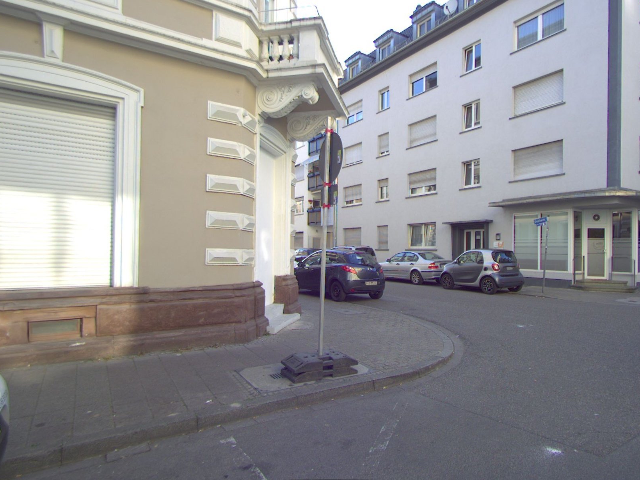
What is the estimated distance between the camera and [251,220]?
6.56 m

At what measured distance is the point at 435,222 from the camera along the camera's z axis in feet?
67.5

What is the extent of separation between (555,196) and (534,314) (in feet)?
27.3

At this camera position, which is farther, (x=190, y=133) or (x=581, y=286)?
(x=581, y=286)

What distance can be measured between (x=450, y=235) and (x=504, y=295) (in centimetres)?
790

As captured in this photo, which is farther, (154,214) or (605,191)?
(605,191)

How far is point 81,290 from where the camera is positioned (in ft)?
17.0

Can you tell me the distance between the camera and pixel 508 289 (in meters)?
14.2

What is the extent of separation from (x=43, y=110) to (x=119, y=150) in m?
0.99

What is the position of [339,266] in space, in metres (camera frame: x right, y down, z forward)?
(0.55, 0.72, 11.14)

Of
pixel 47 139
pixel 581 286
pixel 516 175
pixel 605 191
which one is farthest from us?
pixel 516 175

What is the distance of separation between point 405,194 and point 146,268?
730 inches

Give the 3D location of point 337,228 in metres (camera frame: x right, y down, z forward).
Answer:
(1.27, -0.80, 28.46)

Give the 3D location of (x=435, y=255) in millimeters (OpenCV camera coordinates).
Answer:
(5096, 638, 17160)

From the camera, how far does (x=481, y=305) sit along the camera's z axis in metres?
10.0

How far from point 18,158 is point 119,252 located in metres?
1.62

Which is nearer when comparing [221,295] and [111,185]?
[111,185]

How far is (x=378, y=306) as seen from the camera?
9.90 meters

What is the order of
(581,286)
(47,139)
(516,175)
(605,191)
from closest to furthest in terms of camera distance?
(47,139) < (605,191) < (581,286) < (516,175)

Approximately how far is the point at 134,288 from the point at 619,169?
1621 cm

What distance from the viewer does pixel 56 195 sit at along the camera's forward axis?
211 inches

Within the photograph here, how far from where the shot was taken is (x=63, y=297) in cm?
506

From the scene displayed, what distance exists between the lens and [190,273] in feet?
19.3
